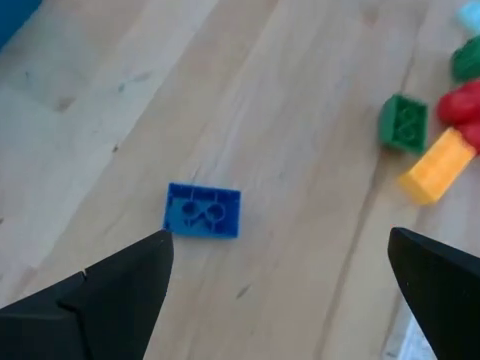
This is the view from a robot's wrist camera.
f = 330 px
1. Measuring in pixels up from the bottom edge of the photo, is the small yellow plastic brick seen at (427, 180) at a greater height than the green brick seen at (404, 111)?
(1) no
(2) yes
(1)
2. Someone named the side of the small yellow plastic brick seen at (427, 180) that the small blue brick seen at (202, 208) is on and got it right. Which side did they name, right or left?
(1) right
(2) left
(2)
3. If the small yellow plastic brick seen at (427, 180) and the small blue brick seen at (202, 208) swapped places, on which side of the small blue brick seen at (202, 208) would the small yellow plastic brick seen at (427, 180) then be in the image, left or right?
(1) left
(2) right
(1)
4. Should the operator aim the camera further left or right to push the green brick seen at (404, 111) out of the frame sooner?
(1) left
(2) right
(1)
